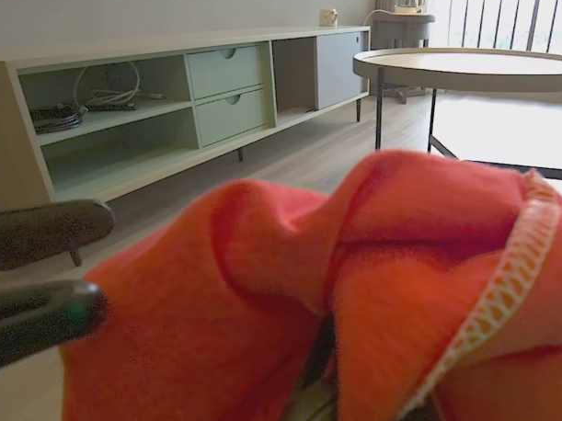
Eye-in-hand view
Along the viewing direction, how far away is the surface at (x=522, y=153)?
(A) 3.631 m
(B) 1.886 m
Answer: (B)
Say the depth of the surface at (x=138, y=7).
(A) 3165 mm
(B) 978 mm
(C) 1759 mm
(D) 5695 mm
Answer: (C)
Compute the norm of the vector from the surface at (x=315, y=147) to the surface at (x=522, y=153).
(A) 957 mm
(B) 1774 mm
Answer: (A)
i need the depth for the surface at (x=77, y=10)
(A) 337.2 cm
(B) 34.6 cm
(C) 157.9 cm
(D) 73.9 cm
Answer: (C)
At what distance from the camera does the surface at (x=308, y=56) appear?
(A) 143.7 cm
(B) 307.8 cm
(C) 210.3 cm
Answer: (C)
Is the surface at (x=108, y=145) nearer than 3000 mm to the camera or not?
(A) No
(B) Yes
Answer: (B)
